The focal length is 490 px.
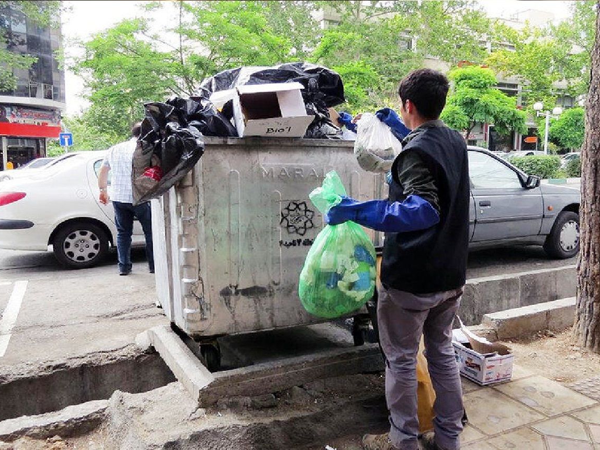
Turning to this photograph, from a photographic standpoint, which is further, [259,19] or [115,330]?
[259,19]

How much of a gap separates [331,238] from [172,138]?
949 millimetres

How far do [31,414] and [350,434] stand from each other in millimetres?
2180

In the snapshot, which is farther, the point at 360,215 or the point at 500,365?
the point at 500,365

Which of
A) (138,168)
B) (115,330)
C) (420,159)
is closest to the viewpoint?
(420,159)

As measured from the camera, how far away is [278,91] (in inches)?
108

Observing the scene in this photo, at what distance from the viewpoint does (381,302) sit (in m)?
2.45

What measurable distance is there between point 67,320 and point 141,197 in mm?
2464

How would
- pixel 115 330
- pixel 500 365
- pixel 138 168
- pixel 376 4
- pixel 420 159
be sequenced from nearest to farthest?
pixel 420 159, pixel 138 168, pixel 500 365, pixel 115 330, pixel 376 4

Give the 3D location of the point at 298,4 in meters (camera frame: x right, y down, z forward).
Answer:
(-0.04, -7.28, 16.34)

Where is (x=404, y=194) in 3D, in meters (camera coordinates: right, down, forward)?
(0.47, -0.14, 2.25)

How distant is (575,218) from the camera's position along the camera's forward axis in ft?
23.3

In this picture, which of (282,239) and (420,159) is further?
(282,239)

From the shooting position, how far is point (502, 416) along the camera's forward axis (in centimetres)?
285

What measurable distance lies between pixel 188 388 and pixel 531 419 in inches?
76.7

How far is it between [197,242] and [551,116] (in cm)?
3023

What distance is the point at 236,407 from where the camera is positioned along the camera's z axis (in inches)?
105

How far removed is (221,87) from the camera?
328cm

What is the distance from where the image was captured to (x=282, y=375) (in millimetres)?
2869

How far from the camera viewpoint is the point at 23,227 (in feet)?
20.1

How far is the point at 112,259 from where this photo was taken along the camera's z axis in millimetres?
7103

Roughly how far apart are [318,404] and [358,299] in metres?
0.70

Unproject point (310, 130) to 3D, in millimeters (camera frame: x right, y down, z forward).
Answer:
(65, -596, 3119)
